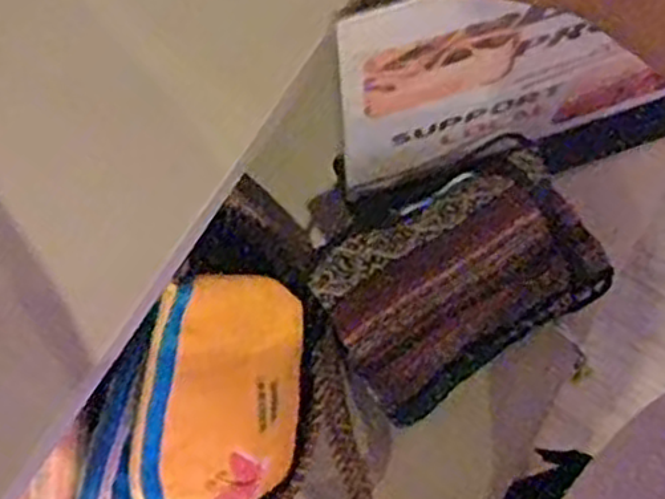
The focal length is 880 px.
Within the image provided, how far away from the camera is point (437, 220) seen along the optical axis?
523mm

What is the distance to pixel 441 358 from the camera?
0.517 metres

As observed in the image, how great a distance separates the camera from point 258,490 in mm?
510

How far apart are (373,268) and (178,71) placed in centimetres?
15.1

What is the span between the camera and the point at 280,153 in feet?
1.995

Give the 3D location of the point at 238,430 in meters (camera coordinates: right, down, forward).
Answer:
(-0.052, 0.099, 0.482)

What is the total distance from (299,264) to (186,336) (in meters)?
0.152

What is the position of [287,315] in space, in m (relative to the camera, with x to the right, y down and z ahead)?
(-0.025, 0.037, 0.490)

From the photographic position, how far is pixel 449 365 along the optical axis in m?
0.520

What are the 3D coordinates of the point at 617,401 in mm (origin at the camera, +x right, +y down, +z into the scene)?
(511, 272, 1562)

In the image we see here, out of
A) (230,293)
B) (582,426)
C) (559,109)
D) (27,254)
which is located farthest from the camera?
(582,426)

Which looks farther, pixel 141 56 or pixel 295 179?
pixel 295 179

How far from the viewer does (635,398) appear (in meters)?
1.565

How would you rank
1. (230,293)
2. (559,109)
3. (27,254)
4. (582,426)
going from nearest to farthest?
(27,254) < (230,293) < (559,109) < (582,426)

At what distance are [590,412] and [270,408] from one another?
3.888 feet

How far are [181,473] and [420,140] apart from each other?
25.0 cm

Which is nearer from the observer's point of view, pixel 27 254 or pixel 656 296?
pixel 27 254

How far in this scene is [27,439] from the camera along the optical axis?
1.294ft

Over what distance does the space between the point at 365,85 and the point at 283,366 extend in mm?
161

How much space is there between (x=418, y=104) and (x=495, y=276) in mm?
111

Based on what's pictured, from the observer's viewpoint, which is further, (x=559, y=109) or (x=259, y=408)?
(x=559, y=109)

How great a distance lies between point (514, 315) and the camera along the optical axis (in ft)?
1.720

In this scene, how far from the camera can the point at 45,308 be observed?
0.413 m
